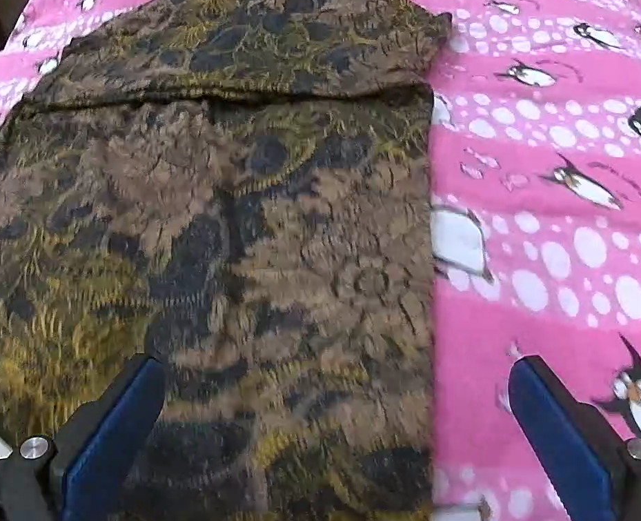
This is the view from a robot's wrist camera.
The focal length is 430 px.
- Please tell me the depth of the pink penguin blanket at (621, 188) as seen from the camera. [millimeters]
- Close to 209 millimeters.
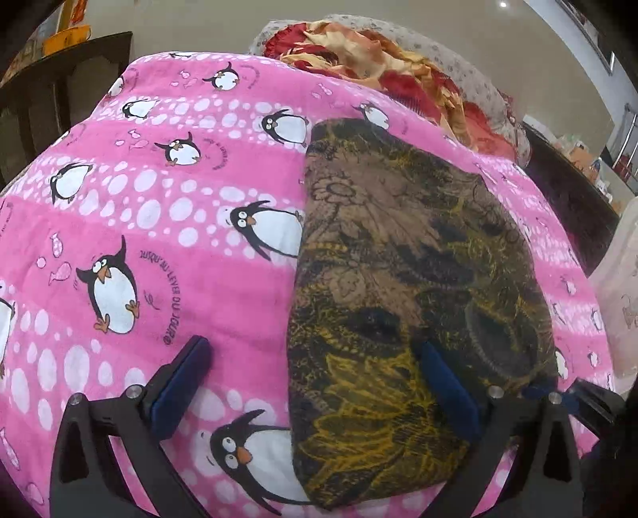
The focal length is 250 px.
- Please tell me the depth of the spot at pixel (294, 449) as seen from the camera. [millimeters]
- Close to 70 millimeters.
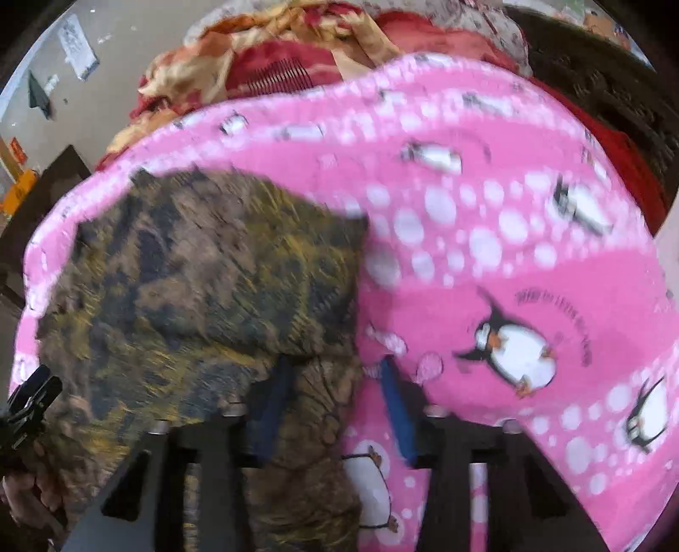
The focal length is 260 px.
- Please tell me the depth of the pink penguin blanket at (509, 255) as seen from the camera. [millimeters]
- Close to 116 millimeters.
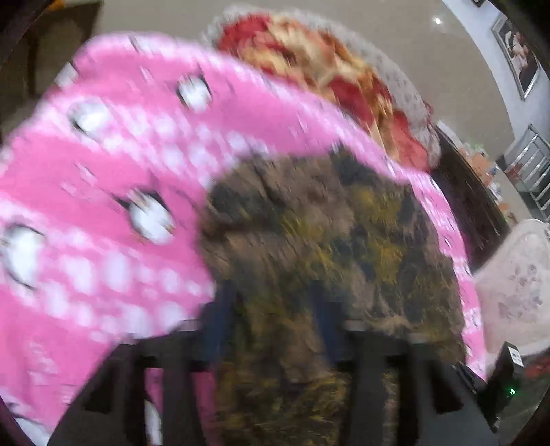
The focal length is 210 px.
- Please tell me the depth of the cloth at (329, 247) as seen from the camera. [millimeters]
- Close to 184 millimeters.
